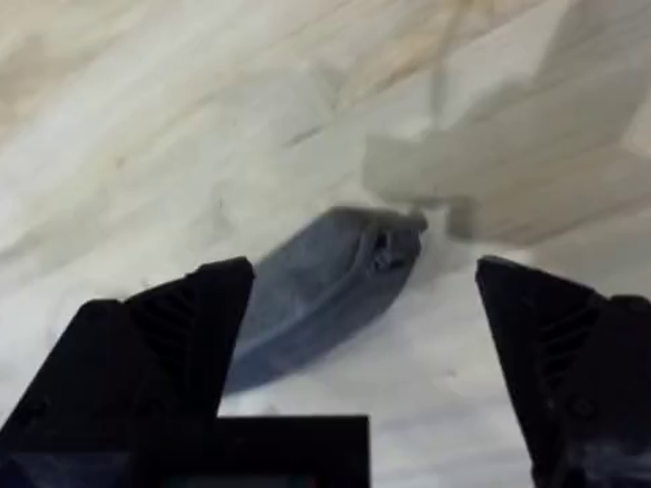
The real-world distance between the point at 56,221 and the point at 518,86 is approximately 42.9 cm.
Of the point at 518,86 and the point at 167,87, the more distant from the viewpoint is the point at 167,87.
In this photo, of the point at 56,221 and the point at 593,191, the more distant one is the point at 56,221.
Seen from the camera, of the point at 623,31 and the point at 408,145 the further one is the point at 408,145.
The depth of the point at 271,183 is 38.6 cm.
